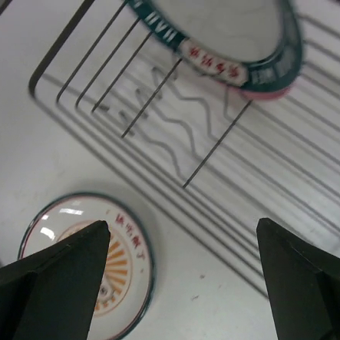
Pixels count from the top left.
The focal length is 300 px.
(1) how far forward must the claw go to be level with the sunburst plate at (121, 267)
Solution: 4 inches
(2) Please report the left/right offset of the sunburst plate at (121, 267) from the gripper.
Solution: 3 inches left
